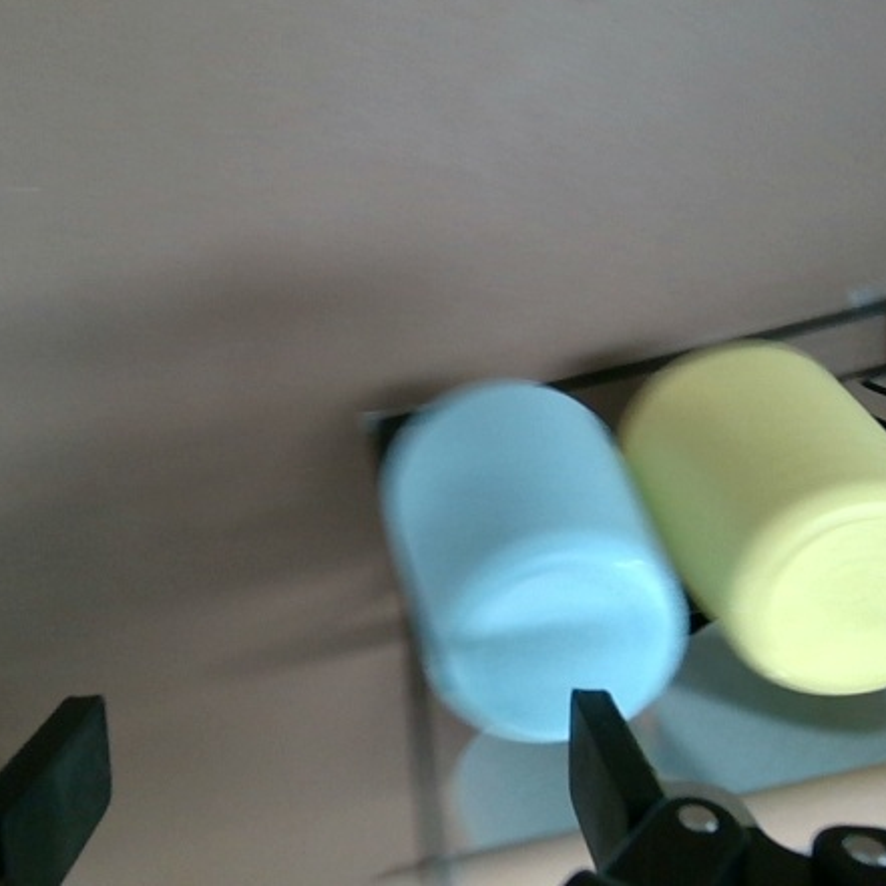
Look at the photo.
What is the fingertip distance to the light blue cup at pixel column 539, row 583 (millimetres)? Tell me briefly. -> Looks like 58 mm.
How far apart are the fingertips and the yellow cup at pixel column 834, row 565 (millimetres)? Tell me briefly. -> Estimated at 115 mm.
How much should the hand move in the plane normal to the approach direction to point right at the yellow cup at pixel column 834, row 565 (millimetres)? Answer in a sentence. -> Go 111 mm to the right and 26 mm up.
